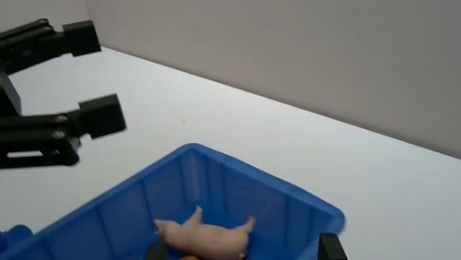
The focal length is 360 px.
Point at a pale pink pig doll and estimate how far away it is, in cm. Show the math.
Pixel: (208, 242)
Endpoints: (155, 224), (247, 241)
Apparent span = sqrt((247 - 155)^2 + (241 - 224)^2) = 94 px
Real span: about 8.9 cm
Distance = focal length * real span / apparent span = 360 * 8.9 / 94 = 34.1 cm
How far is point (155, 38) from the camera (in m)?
0.75
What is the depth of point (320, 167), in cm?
45.4
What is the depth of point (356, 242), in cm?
35.3
